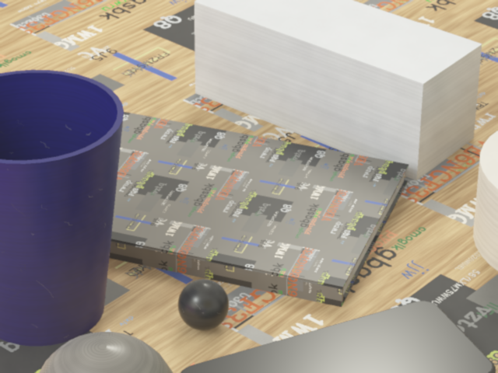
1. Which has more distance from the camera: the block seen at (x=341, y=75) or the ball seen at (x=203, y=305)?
The block.
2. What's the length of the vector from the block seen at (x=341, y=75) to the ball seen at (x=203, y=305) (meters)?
Close to 0.203m.
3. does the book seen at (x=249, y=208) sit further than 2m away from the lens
no
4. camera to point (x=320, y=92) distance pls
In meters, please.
Point (x=320, y=92) sits about 1.015m away.
